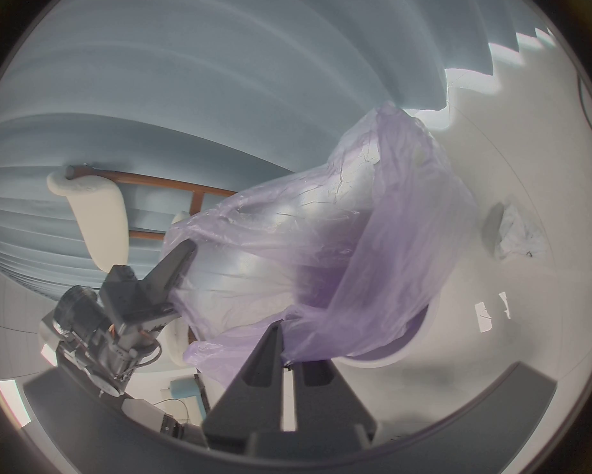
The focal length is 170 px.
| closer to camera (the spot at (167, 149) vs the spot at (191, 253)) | spot at (191, 253) |
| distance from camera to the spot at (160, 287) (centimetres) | 12.8 |
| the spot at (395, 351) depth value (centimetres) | 15.2 |
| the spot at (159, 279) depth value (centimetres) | 12.8 |
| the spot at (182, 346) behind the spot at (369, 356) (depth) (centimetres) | 3.0 |
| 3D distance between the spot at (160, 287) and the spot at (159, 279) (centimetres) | 0.8 |
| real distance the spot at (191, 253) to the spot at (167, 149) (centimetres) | 32.3 |
